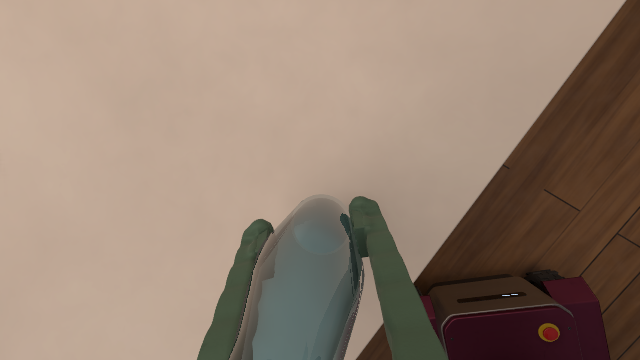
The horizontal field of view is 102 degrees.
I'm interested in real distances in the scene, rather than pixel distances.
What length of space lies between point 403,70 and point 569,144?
0.994m

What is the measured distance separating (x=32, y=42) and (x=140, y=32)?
0.413ft

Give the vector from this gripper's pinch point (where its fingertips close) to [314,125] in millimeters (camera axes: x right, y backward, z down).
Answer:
(0, -52, -78)

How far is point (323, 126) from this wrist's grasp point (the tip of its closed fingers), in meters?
0.092

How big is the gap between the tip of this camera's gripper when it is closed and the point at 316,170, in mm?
67

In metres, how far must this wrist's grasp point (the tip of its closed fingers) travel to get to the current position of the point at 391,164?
0.089

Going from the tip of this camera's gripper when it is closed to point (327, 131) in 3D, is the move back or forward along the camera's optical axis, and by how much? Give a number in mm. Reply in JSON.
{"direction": "forward", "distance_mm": 50}

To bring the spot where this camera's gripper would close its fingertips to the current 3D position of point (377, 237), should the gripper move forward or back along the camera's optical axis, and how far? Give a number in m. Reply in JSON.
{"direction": "back", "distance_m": 0.051}

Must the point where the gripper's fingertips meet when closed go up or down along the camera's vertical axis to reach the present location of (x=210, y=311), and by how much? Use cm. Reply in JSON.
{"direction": "down", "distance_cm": 9.7}

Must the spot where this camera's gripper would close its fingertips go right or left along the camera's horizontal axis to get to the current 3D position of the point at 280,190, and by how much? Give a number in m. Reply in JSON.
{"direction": "left", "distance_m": 0.031}

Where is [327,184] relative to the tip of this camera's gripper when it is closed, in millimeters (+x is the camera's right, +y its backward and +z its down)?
(11, -54, -27)

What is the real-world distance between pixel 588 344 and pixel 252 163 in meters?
1.034

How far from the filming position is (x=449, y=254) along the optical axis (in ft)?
3.080

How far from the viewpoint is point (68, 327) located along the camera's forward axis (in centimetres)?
28.2

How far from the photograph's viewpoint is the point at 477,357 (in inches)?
27.19

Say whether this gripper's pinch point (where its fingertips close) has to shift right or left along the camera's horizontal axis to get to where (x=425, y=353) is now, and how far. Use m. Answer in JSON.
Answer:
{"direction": "right", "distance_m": 0.029}

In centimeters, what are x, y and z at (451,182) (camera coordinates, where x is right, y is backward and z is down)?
(10.6, -20.8, 0.2)

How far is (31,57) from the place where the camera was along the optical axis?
265 millimetres

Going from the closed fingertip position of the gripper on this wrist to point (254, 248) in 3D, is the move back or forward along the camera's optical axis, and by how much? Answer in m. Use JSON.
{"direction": "back", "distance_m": 0.034}

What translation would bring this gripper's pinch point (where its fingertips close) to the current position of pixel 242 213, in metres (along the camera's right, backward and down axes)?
(-0.067, -0.068, 0.000)
